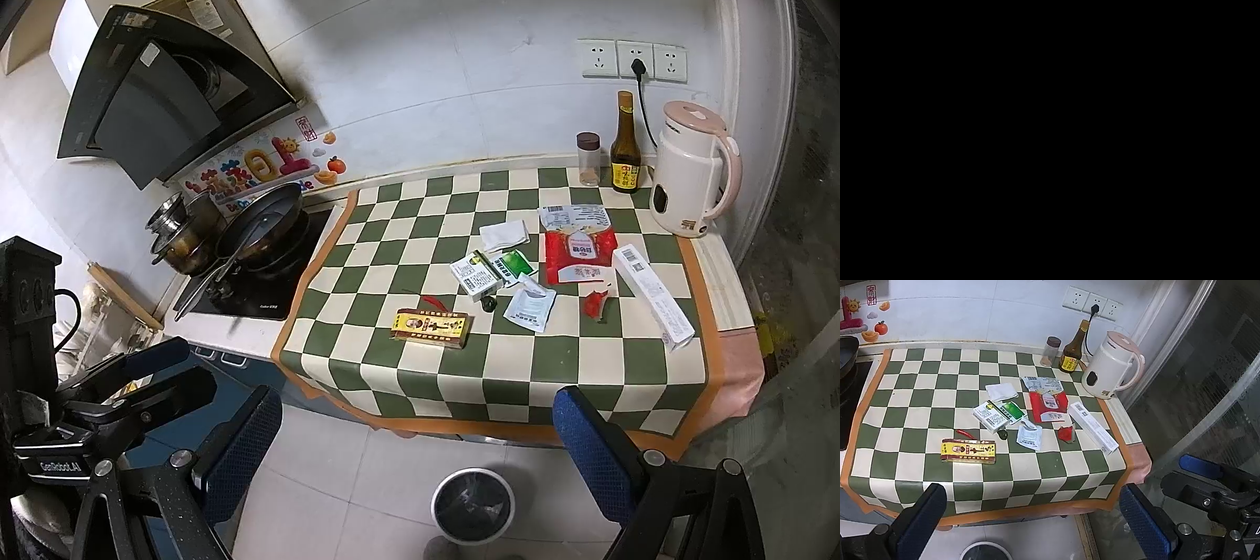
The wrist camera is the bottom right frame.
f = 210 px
**which of the white kettle near (1112, 371) and the red chili near (966, 433) does the camera see from farther away**
white kettle

**Would you mind estimating how wide the white sachet near (1029, 436) is (meters)? Just the number.**
0.058

**How far is the long white box near (1093, 428) from the white sachet near (1029, 436) (meters)? Just the number.**
0.185

**Now determine: the green checked cloth near (918, 465) or the white-green box near (996, 415), which is farther from the camera?**
white-green box

**Which is at less depth: the spice jar near (1052, 351) or the long white box near (1093, 428)?**
long white box

